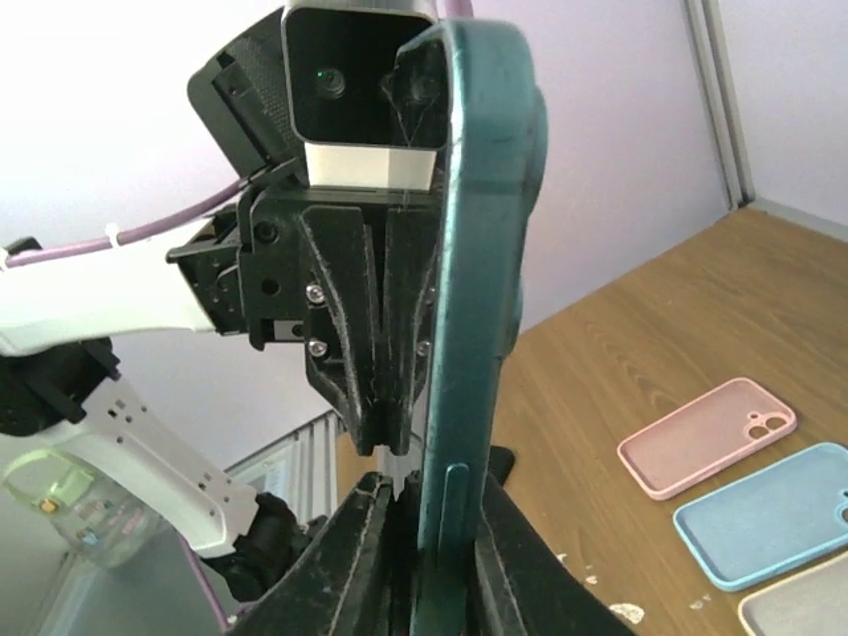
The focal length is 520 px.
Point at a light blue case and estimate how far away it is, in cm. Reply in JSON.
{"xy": [773, 520], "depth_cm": 41.3}
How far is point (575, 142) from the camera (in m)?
0.718
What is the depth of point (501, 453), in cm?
60.3
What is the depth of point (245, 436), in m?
0.865
